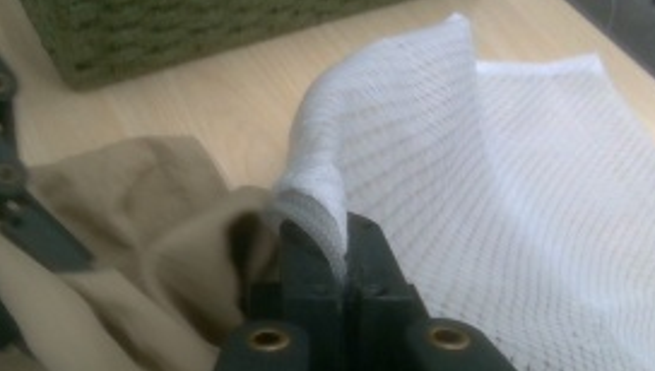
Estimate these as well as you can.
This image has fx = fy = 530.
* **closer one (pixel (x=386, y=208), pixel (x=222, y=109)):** pixel (x=386, y=208)
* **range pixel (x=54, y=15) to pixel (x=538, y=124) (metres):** 0.298
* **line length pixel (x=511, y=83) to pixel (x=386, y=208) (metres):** 0.212
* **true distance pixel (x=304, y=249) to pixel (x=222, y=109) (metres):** 0.246
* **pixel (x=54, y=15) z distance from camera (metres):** 0.268
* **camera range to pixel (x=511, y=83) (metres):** 0.372
